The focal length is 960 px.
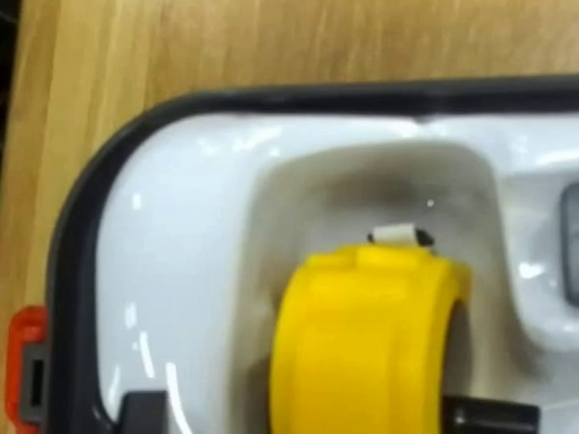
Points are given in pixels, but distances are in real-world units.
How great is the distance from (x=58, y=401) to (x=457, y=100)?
0.286 ft

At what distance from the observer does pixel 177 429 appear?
0.16m

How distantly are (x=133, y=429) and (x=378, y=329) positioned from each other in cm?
4.0

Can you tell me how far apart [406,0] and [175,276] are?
0.08 metres

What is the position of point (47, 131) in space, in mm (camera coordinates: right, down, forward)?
(-58, -20, 232)

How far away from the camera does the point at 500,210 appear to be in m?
0.15

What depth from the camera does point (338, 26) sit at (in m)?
0.21

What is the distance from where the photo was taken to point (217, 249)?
0.16 metres

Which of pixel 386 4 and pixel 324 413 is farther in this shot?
pixel 386 4

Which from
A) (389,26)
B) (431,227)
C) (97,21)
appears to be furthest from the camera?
(97,21)

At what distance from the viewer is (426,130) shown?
0.506 feet

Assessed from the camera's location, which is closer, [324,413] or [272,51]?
[324,413]

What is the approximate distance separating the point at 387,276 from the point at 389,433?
0.081 ft

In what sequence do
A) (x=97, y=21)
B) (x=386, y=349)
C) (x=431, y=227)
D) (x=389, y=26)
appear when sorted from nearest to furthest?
1. (x=386, y=349)
2. (x=431, y=227)
3. (x=389, y=26)
4. (x=97, y=21)

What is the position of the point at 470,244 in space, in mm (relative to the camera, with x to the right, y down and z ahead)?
(31, 5, 164)

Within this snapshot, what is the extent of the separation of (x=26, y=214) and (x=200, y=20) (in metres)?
0.06

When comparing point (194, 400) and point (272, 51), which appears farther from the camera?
point (272, 51)

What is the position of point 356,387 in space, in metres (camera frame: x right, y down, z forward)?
(0.010, 0.026, 0.146)

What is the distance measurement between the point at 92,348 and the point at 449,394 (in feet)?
0.21

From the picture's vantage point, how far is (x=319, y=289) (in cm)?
15.3

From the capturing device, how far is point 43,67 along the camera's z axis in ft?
0.77

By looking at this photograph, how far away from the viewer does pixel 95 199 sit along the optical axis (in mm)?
174

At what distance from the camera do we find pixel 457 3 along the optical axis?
0.20 meters
